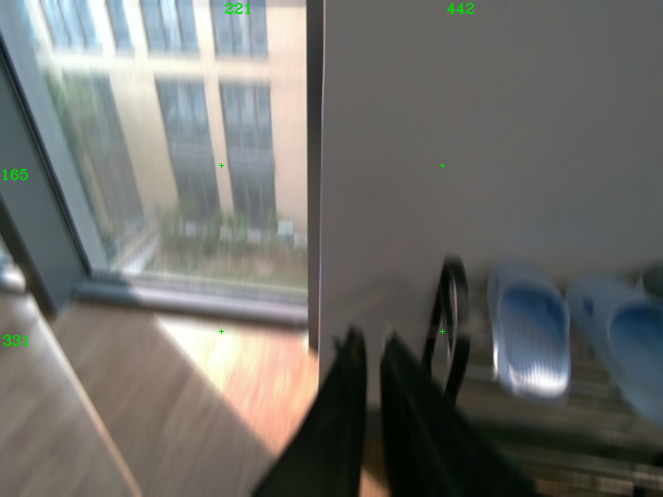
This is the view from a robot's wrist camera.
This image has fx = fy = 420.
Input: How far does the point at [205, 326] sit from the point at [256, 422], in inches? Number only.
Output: 16.6
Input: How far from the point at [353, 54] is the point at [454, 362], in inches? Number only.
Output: 15.3
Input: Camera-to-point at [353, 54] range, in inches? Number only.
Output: 19.4
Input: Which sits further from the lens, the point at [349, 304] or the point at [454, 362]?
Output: point at [349, 304]
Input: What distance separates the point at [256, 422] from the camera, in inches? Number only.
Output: 39.6
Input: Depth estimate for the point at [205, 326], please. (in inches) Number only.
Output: 51.9
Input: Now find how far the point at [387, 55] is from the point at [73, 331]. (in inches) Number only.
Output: 50.8
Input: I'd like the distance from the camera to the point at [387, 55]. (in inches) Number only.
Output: 19.2
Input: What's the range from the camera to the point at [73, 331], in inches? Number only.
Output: 51.0
